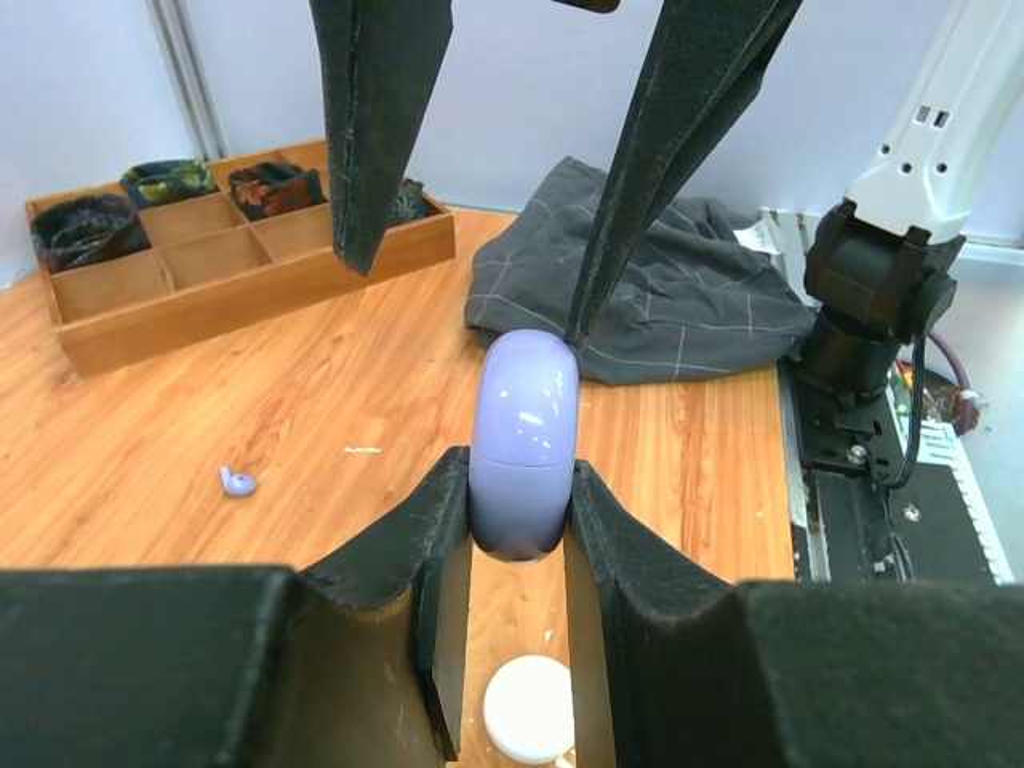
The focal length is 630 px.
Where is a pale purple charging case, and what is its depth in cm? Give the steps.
Location: (528, 400)
Edges: (509, 561), (538, 332)
Span in pixels = sqrt((538 - 509)**2 + (561 - 332)**2) = 231 px
Actual span ~ 4.6 cm
Distance = focal length * actual span / span in pixels = 630 * 4.6 / 231 = 12.5 cm
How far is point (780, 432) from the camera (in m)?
0.467
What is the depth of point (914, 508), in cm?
40.8
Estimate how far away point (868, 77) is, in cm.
63.2
